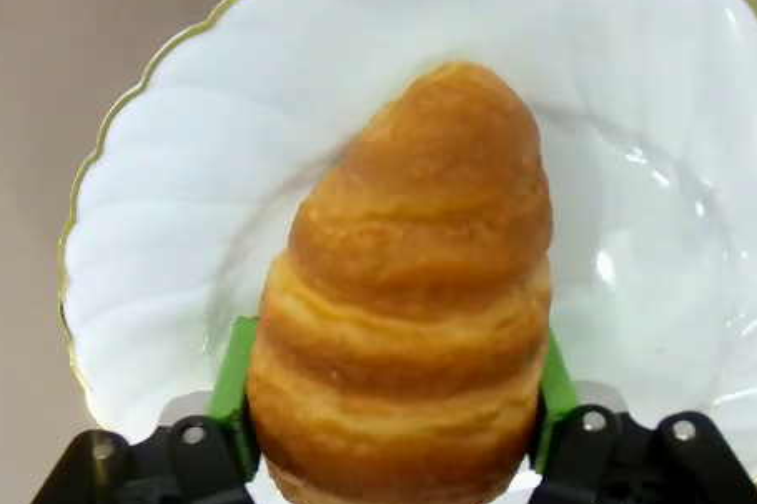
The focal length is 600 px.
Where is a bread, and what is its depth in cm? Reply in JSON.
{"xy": [405, 301], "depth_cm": 10.0}
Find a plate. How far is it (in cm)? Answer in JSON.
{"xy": [696, 220], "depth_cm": 12.3}
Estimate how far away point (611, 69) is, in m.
0.110
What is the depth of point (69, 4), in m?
0.125
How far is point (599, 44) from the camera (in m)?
0.108
